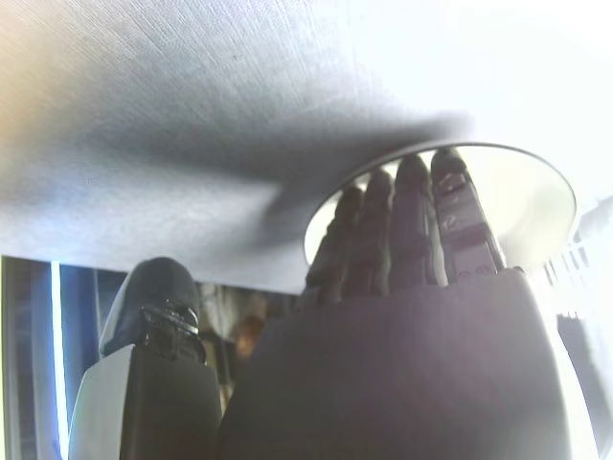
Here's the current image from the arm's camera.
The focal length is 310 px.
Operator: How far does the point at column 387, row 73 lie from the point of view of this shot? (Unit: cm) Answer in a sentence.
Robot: In this image, the depth of the point at column 387, row 73 is roughly 12.9 centimeters.
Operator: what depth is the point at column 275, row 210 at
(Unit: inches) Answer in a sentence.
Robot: The estimated depth of the point at column 275, row 210 from the camera is 8.8 inches.
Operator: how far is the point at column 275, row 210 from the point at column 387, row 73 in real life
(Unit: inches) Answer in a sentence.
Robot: Measured in 3D, the distance from the point at column 387, row 73 to the point at column 275, row 210 is 4.8 inches.
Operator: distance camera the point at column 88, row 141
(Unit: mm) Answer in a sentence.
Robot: The depth of the point at column 88, row 141 is 133 millimeters.
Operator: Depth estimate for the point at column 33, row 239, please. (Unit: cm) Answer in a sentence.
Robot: From the lens, the point at column 33, row 239 is about 19.5 centimeters away.
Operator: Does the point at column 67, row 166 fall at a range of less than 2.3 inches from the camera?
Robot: no
